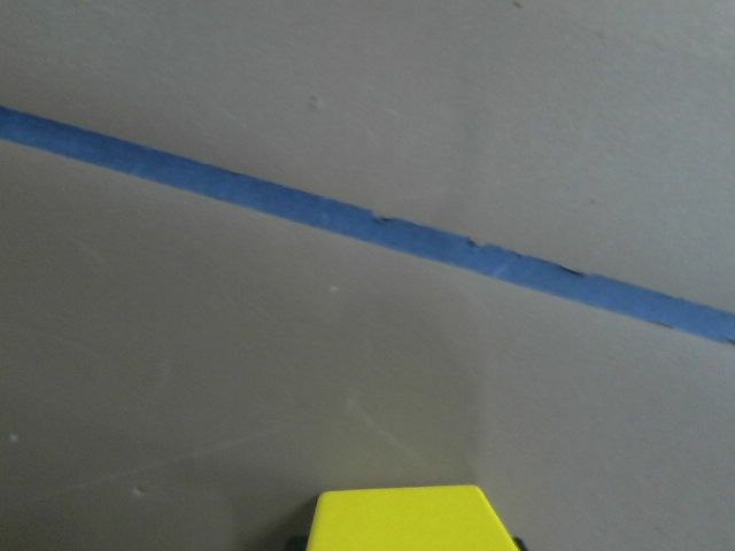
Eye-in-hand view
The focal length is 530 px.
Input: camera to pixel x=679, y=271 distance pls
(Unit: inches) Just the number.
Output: 6.5
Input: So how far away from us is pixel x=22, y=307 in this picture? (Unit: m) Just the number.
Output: 0.162
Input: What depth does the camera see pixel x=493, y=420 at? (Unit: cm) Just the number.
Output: 16.3
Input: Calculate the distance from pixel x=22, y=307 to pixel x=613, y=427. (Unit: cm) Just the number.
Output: 18.4
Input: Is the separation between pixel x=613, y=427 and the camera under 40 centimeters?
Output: yep
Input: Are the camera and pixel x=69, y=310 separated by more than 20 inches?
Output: nope
